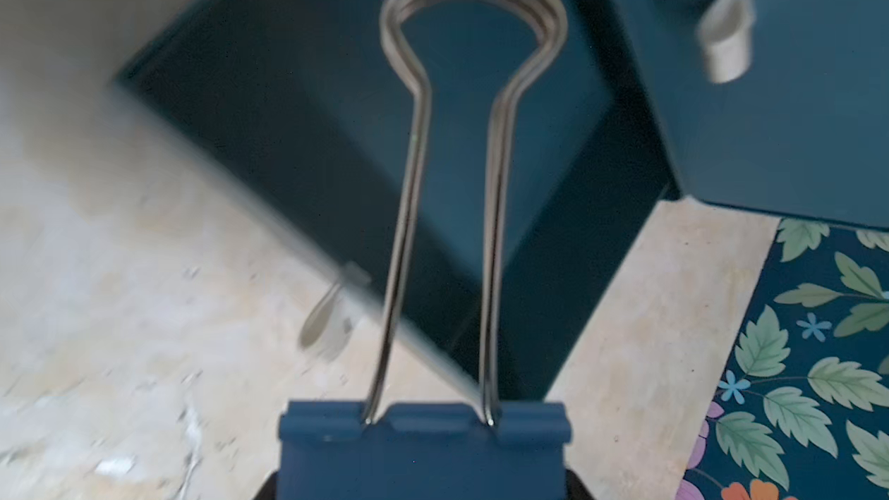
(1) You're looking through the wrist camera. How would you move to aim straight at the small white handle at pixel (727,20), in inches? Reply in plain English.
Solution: Getting the TCP in line with the small white handle at pixel (727,20) takes 3.3 inches right and 3.0 inches up.
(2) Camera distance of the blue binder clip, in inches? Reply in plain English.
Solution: The distance from the camera to the blue binder clip is 3.2 inches.
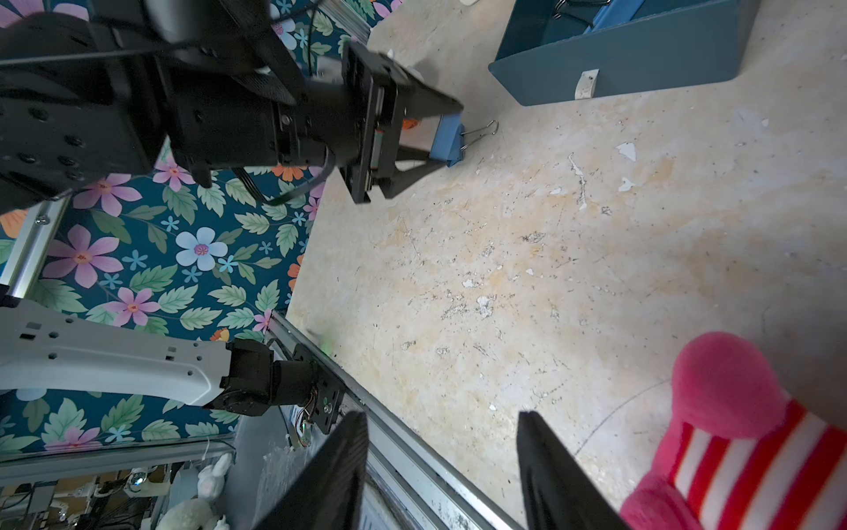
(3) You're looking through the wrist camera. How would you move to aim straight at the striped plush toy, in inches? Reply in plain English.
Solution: Getting the TCP in line with the striped plush toy takes 5.0 inches right and 1.4 inches down.
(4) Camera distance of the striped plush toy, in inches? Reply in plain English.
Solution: The distance from the camera to the striped plush toy is 4.8 inches.
